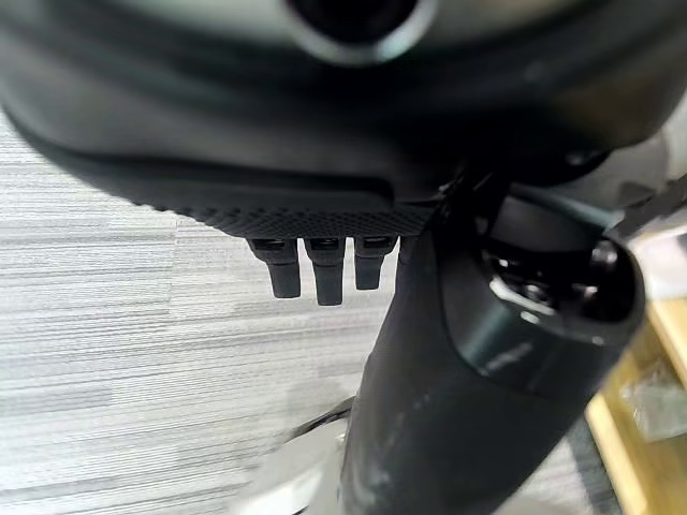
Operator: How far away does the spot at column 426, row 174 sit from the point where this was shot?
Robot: 60 millimetres from the camera.
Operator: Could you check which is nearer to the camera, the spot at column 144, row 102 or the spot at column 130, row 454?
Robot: The spot at column 144, row 102.
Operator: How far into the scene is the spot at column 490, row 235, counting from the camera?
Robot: Its depth is about 64 millimetres.
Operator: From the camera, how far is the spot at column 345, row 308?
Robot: The camera is 597 millimetres from the spot at column 345, row 308.
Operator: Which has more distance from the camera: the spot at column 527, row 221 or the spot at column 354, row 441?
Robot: The spot at column 354, row 441, it's more distant.
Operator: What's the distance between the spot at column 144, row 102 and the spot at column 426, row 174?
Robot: About 46 millimetres, straight-line.
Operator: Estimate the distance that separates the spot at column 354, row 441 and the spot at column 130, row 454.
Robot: Looks like 558 millimetres.
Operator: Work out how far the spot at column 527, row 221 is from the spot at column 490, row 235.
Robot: It comes to 7 millimetres.
